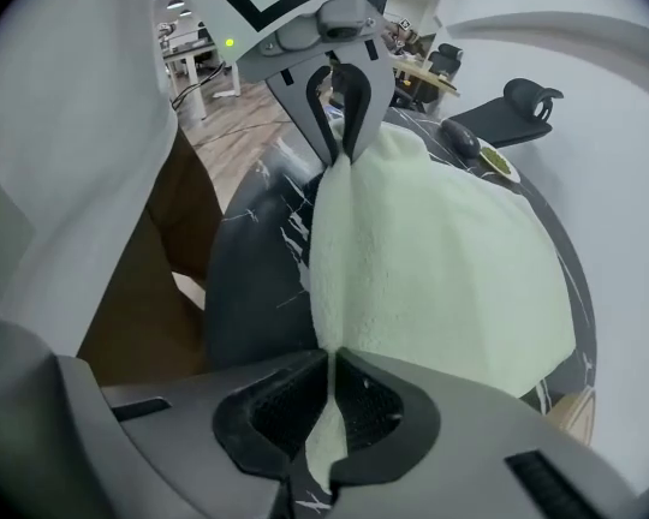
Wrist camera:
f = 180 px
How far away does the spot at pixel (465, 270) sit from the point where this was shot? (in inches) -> Roughly 5.5 in
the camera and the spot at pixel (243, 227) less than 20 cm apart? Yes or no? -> Yes
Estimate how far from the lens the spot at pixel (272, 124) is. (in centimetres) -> Roughly 133.5 cm
